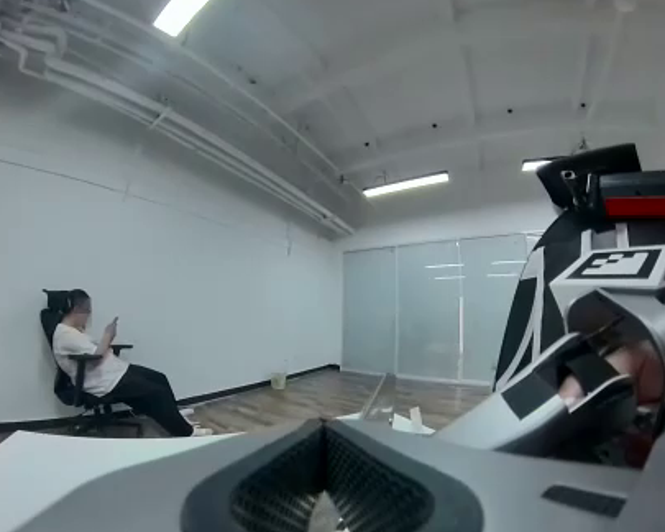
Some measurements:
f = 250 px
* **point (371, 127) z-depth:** 343 centimeters
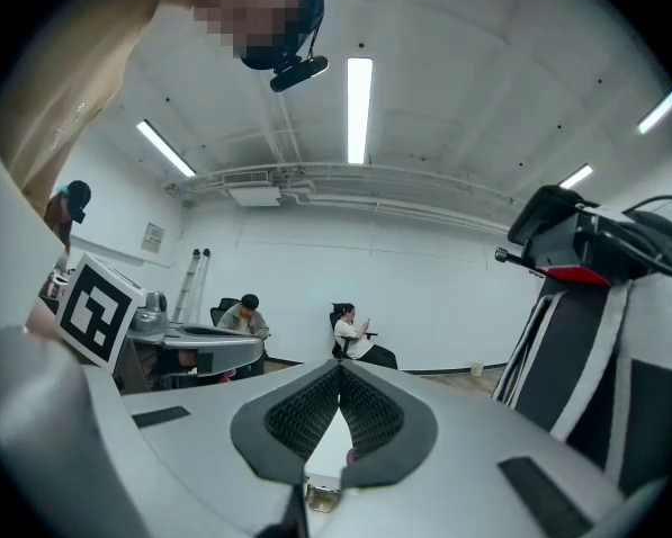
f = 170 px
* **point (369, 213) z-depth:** 300 centimeters
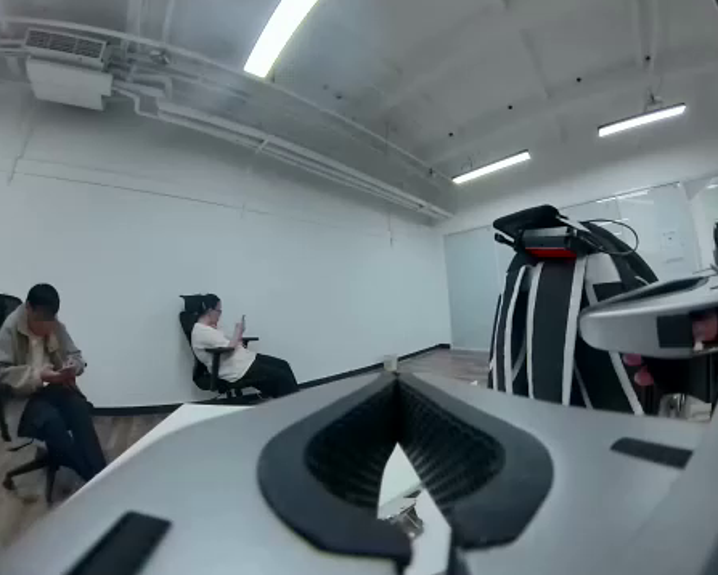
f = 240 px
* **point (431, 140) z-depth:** 344 centimeters
